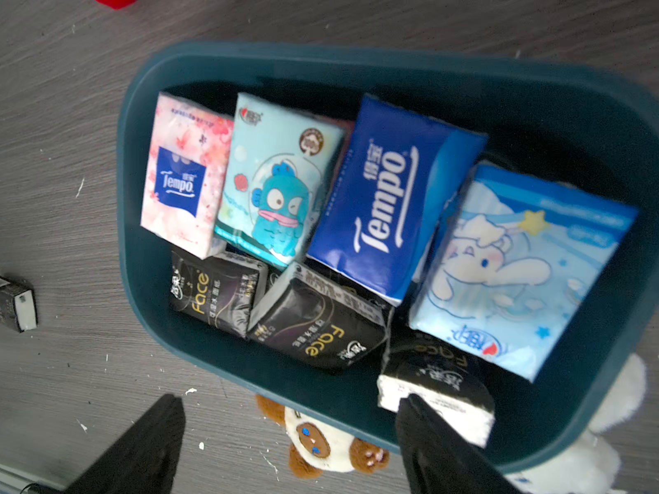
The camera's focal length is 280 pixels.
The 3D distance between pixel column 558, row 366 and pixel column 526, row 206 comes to 7.1 cm.
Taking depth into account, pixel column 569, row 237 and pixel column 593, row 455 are 11.5 cm apart.
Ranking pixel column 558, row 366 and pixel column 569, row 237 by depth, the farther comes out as pixel column 558, row 366.
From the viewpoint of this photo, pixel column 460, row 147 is 11.5 cm away.
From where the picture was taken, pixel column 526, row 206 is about 11.4 cm away.
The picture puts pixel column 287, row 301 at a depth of 13.7 cm.
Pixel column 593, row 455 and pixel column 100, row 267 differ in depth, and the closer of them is pixel column 593, row 455.
